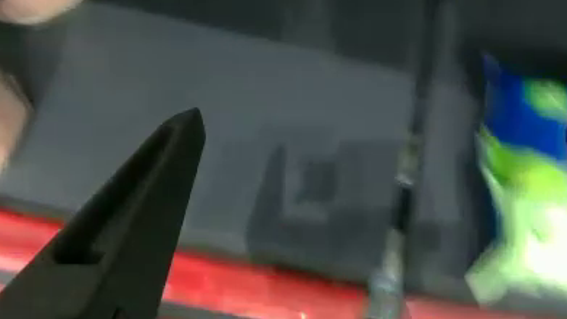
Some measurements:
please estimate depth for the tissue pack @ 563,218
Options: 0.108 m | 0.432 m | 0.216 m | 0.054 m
0.216 m

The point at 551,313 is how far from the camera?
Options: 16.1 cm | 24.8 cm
24.8 cm

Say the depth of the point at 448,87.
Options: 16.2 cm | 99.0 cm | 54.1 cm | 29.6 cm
29.6 cm

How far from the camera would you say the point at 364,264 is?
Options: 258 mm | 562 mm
258 mm

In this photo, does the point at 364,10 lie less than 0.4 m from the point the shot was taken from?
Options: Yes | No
Yes

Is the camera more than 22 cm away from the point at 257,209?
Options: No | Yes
Yes

